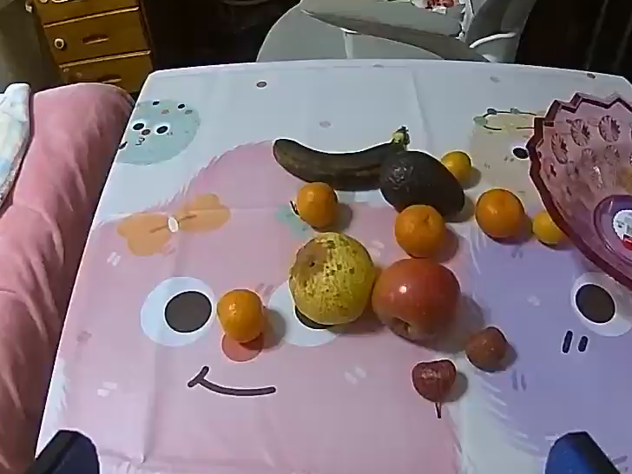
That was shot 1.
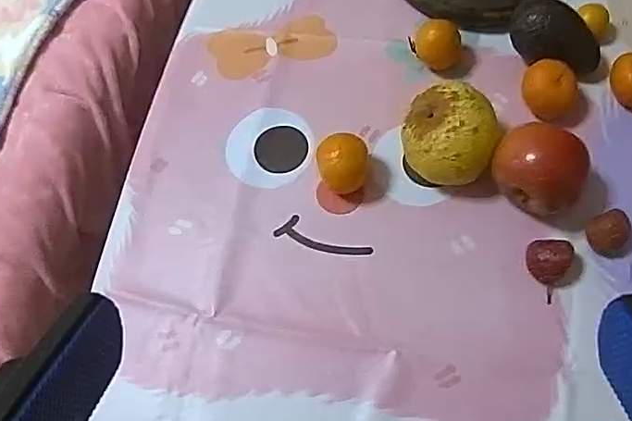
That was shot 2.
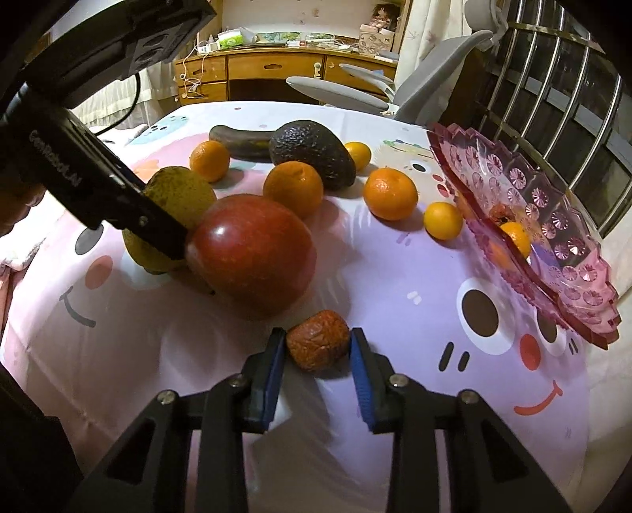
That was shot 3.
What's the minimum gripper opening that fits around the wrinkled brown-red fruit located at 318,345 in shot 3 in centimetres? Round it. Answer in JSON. {"value_cm": 3}
